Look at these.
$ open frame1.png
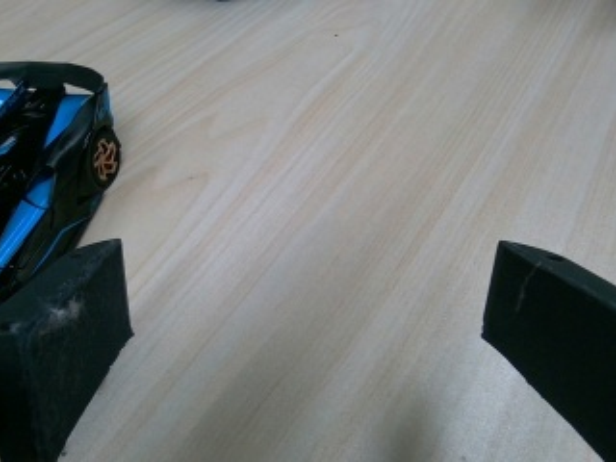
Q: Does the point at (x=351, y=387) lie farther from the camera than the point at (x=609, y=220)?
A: No.
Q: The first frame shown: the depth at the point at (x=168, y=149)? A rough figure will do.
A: 180 mm.
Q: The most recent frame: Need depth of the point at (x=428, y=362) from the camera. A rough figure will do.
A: 130 mm.
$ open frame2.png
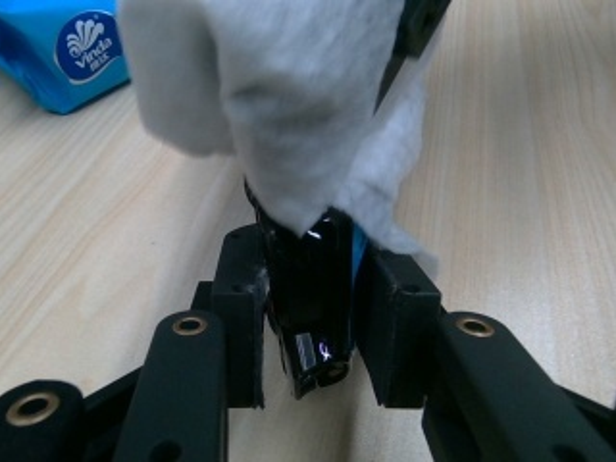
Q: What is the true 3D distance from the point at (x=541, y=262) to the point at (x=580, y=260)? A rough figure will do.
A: 12 mm.
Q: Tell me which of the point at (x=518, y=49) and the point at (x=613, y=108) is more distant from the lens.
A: The point at (x=518, y=49).
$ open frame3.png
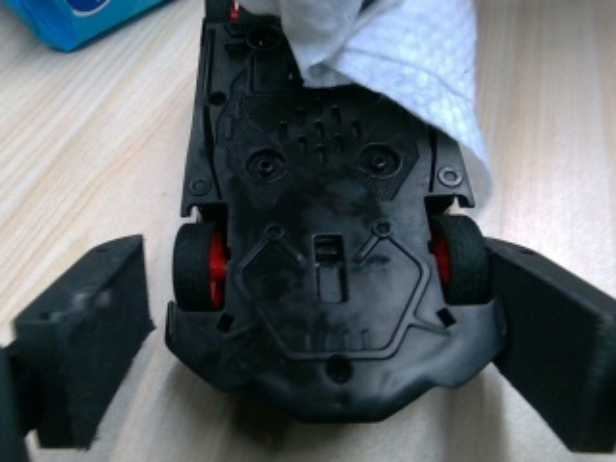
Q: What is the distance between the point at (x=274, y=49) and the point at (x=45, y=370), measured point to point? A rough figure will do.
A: 86 mm.
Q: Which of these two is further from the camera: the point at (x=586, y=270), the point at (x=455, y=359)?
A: The point at (x=586, y=270).
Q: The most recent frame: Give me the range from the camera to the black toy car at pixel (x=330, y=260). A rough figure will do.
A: 81 mm.
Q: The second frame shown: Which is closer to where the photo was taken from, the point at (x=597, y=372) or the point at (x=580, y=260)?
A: The point at (x=597, y=372).
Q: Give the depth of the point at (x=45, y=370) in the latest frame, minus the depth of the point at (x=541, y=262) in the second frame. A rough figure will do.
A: -87 mm.
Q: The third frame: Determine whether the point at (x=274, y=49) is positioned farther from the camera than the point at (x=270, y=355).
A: Yes.
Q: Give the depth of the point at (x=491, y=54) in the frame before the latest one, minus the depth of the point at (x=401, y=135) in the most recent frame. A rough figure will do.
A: 131 mm.
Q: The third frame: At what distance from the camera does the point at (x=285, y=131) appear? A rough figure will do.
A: 94 mm.
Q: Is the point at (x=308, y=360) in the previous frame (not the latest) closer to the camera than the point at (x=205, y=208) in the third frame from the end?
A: Yes.
